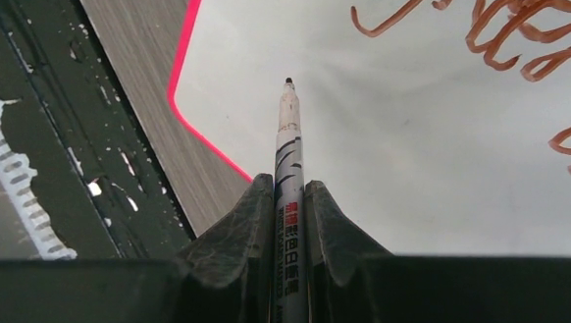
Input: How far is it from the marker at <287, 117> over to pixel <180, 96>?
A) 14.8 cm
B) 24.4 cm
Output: A
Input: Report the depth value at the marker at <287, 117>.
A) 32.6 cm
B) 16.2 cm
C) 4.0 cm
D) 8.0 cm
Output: B
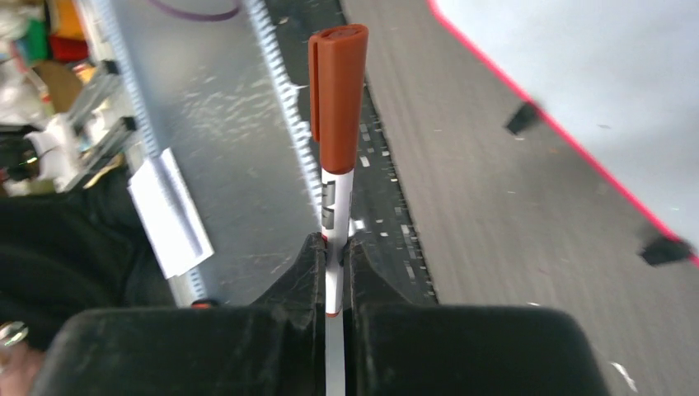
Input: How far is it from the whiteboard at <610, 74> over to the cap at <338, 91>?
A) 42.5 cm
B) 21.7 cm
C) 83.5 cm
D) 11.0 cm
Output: B
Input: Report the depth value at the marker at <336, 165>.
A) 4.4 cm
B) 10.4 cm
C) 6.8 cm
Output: B
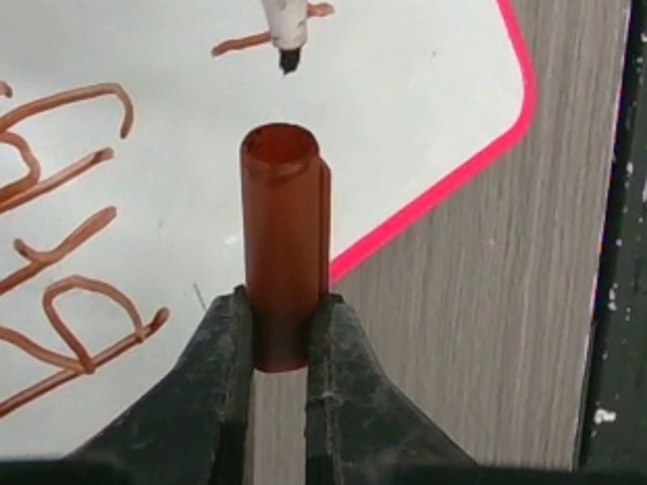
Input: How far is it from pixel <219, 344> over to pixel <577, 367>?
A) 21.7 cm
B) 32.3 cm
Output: B
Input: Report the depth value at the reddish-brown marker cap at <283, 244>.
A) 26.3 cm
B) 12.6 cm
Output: B
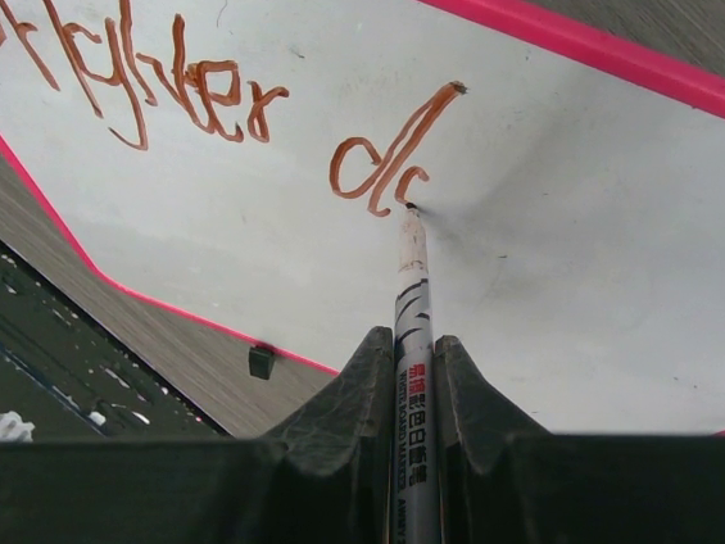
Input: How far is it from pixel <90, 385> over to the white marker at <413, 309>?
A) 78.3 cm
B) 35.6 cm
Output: B
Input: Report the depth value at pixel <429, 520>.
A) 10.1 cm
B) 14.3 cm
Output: A
